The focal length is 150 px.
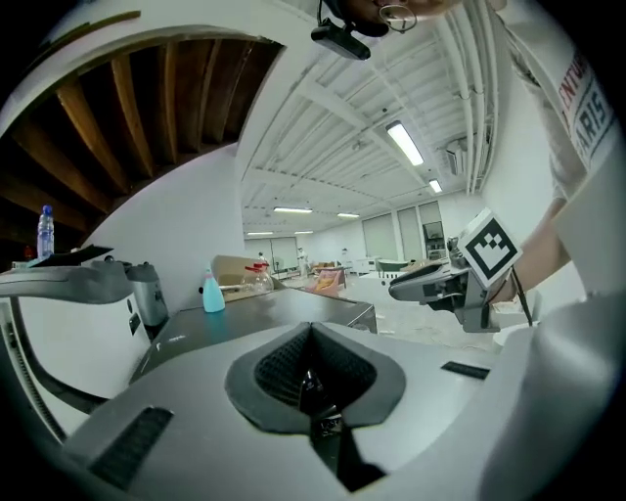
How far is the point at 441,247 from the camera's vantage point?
426.9 centimetres

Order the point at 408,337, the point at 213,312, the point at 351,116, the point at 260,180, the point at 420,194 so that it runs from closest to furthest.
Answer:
the point at 213,312
the point at 351,116
the point at 408,337
the point at 260,180
the point at 420,194

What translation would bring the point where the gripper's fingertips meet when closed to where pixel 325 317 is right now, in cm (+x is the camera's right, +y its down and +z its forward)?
(3.0, 12.6, 26.6)

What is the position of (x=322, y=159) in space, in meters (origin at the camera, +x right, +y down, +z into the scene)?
(0.200, -1.616, 2.381)

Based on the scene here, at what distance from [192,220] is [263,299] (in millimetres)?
1312

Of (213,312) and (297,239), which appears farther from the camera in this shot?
(297,239)

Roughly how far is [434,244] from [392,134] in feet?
15.871

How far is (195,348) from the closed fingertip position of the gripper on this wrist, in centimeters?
33.4

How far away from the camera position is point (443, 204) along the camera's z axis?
394.3 centimetres

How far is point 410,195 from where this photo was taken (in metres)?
4.126

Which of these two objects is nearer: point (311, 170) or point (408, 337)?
point (408, 337)

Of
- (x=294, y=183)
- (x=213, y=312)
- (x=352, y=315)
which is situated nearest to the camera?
(x=352, y=315)

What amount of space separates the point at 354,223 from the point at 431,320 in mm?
4276

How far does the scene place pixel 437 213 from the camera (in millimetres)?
4233

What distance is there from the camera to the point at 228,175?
1.572m

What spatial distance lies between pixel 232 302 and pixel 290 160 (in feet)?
8.181

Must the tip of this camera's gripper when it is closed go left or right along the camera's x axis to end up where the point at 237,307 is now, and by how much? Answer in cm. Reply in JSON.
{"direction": "left", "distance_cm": 30.2}

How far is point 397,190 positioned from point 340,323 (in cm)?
485.6

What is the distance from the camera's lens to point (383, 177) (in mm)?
3133

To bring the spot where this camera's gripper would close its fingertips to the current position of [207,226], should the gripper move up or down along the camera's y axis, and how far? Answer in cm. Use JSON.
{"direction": "up", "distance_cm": 31.7}

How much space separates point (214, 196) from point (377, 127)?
7.287 ft

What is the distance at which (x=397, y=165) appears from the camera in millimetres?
2637

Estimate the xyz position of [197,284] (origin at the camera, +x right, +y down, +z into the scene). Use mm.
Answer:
(-1159, 342, 1271)

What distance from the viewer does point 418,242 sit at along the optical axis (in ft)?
15.599

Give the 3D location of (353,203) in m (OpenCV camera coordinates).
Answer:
(1.441, -1.621, 4.773)

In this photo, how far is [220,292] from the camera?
0.531 meters

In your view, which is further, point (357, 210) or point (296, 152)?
point (357, 210)
